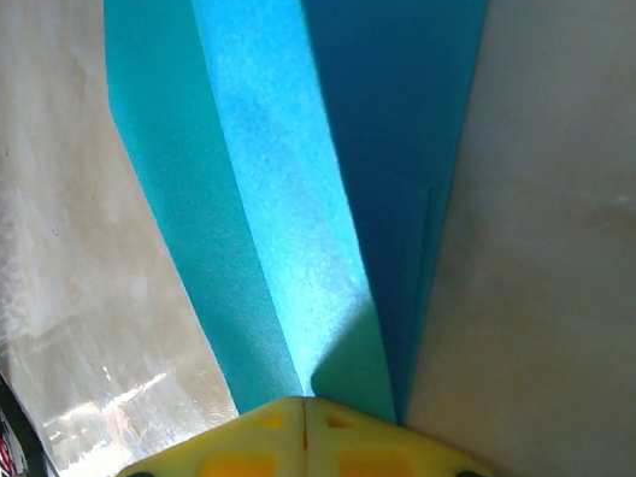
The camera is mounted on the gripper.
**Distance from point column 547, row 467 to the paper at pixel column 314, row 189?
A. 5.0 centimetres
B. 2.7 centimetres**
A

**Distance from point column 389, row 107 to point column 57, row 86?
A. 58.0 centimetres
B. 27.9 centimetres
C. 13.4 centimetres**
C

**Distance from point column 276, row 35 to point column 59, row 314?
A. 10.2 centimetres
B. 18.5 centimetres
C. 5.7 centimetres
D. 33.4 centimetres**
B

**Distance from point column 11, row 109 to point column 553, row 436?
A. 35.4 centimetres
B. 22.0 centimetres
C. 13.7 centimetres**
B

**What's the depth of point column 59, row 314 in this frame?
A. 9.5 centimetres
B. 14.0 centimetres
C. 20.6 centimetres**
C

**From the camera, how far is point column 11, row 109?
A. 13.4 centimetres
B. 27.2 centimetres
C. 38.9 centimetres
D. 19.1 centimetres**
D

